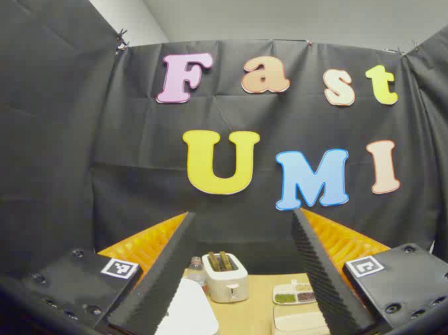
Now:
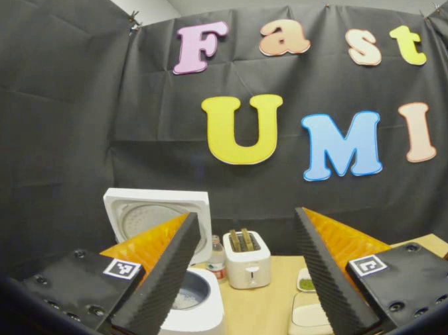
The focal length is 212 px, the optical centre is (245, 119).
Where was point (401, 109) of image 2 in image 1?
[369, 147]
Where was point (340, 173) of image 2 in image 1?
[310, 203]
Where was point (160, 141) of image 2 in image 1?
[141, 167]
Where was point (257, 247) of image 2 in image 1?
[235, 267]
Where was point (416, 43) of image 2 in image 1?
[390, 83]
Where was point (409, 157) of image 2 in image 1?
[374, 189]
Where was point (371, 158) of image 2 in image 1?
[338, 191]
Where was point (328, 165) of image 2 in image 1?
[298, 196]
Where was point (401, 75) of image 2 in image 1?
[372, 114]
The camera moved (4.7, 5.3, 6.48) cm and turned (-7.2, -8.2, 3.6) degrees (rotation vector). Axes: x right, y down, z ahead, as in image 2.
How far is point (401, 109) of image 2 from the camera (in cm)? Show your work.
Same point in image 1: (369, 147)
Lens distortion: too large to triangulate
Depth by eye ~ 79.7 cm
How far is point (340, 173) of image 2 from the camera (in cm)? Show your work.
Same point in image 1: (310, 203)
Lens distortion: too large to triangulate
Depth by eye ~ 82.2 cm
